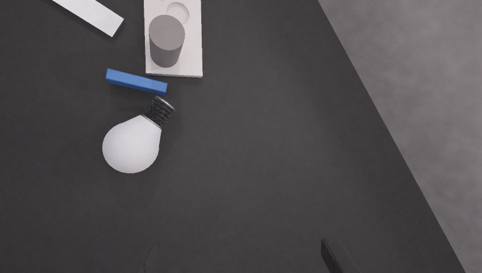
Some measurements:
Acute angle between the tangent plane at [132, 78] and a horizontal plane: 1 degree
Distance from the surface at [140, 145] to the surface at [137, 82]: 6.9 cm
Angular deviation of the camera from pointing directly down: 19 degrees
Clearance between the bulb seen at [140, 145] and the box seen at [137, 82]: 0.6 cm
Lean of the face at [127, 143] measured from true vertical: 77 degrees
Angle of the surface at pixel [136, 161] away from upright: 59 degrees
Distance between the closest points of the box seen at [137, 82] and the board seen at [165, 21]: 0.8 cm
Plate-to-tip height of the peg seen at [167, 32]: 6.3 cm
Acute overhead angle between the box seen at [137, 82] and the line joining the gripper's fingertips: 12 degrees
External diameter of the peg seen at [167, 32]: 3.1 cm
